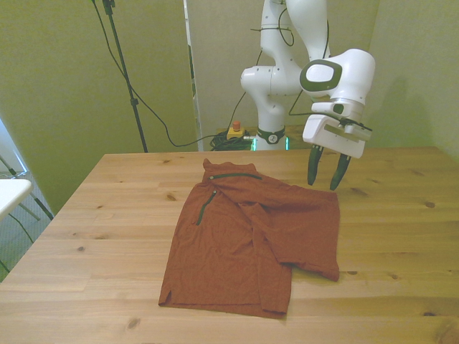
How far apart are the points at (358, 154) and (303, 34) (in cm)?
38.2
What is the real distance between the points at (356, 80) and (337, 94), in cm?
5.2
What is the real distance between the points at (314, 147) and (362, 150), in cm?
15.7
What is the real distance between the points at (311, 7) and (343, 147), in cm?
38.4
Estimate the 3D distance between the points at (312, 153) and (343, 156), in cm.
10.2
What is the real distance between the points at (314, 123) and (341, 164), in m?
0.16
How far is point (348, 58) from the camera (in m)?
0.69
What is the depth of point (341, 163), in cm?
74.6
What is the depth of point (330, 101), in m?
0.72
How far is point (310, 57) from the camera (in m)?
0.84
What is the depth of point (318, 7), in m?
0.75
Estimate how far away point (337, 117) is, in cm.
67.5
